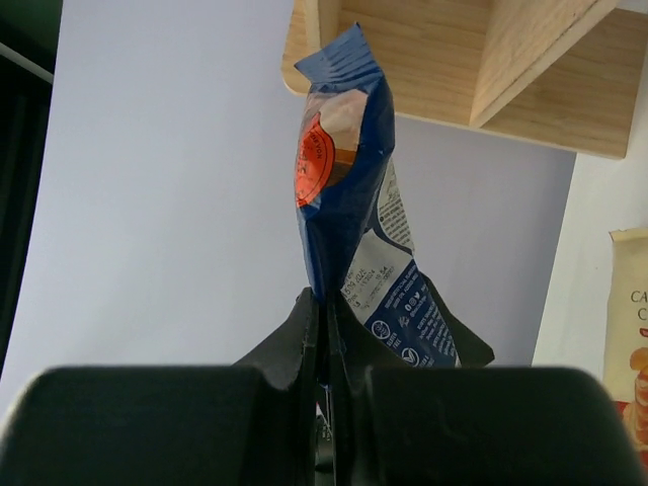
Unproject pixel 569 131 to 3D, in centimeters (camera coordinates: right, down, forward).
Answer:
(32.6, -15.7, 52.9)

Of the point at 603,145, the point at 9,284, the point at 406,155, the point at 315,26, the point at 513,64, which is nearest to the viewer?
the point at 315,26

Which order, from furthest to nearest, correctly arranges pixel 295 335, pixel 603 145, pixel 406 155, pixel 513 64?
pixel 406 155
pixel 603 145
pixel 513 64
pixel 295 335

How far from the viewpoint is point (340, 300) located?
127 millimetres

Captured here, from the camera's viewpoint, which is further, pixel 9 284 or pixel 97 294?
pixel 9 284

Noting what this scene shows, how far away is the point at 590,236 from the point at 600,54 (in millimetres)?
248

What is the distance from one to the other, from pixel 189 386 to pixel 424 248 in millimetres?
688

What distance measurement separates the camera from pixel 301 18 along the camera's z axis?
1.749 feet

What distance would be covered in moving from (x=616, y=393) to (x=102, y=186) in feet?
2.69

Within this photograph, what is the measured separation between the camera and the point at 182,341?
28.35 inches

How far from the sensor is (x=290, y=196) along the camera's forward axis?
70.6cm

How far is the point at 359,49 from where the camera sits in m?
0.11

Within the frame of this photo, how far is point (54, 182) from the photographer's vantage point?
720 millimetres

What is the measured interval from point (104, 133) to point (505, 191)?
0.73m

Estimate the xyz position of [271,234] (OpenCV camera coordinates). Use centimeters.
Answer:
(-10.0, -2.3, 71.0)

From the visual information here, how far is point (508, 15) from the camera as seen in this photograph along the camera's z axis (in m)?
0.45

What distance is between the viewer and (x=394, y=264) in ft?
0.54

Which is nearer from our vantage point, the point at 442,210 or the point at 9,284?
the point at 442,210

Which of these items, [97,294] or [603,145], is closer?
[603,145]

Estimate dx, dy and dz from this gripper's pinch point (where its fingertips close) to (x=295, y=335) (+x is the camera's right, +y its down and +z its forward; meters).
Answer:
(-0.006, 0.002, -0.051)

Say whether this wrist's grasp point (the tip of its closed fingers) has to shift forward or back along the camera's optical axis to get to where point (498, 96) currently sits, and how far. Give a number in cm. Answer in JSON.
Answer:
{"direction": "forward", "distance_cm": 28.6}

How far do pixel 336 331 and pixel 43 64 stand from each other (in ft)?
7.27

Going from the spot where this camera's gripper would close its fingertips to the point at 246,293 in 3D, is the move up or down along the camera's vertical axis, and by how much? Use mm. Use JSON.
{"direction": "down", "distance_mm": 63}

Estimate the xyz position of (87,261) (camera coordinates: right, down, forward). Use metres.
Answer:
(-0.441, 0.026, 0.722)

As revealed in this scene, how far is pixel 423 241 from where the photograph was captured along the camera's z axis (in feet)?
2.29

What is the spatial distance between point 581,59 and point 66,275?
2.960ft

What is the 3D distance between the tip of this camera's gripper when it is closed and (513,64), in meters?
0.39
